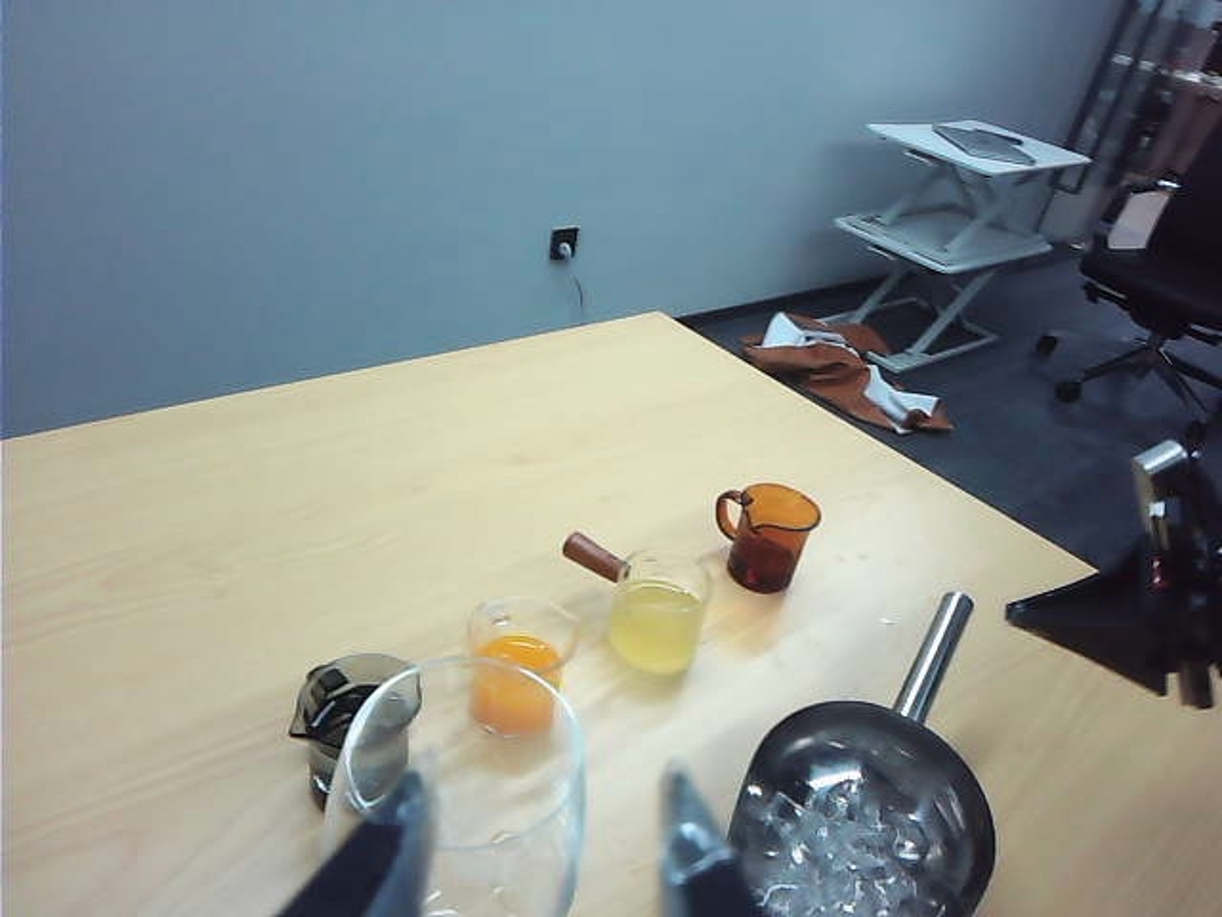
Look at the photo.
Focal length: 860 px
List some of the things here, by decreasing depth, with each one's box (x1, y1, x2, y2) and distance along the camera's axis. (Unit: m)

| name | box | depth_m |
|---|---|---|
| laptop | [934, 124, 1035, 164] | 2.981 |
| black office chair | [1056, 128, 1222, 413] | 2.901 |
| brown cloth | [741, 313, 953, 432] | 2.802 |
| amber glass mug | [716, 483, 821, 592] | 0.621 |

